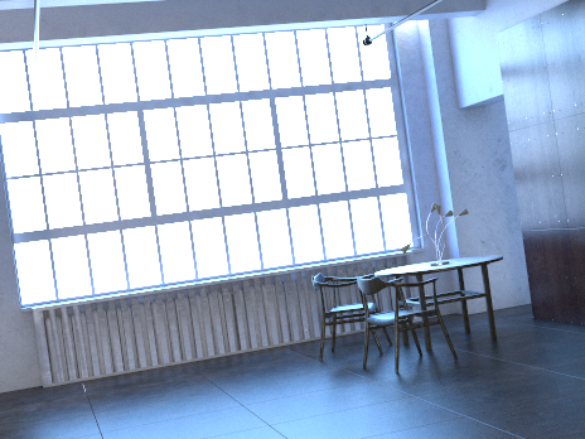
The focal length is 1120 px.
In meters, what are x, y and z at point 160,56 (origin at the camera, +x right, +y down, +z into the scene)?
(-1.49, -1.88, 13.24)

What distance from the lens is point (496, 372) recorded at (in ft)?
29.1

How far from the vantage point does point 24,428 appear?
9.89 meters

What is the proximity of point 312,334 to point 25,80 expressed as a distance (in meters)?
4.27

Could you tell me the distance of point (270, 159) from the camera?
44.2 ft

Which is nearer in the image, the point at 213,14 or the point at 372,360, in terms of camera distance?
the point at 372,360

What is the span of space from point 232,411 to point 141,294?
3990mm

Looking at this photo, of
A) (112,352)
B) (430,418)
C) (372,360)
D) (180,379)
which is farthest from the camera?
(112,352)

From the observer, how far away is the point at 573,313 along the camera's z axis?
11.0 meters

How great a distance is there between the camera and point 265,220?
13.4m

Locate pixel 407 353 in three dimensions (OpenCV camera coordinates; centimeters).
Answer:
(111, 130, 1079)

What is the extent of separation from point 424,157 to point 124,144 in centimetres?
356

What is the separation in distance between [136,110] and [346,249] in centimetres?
293

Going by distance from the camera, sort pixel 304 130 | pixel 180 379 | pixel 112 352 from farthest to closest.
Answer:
pixel 304 130 > pixel 112 352 > pixel 180 379

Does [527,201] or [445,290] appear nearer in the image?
[527,201]

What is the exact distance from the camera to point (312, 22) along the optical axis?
11848 millimetres

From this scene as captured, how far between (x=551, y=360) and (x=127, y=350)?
5.36 metres

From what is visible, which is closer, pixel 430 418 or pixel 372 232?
pixel 430 418

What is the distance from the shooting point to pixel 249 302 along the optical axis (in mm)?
13019

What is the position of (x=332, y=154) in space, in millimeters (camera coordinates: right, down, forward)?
(484, -788, 13633)

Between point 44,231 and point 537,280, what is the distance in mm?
5454

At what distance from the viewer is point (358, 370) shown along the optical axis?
1021 cm

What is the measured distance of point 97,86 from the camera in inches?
515
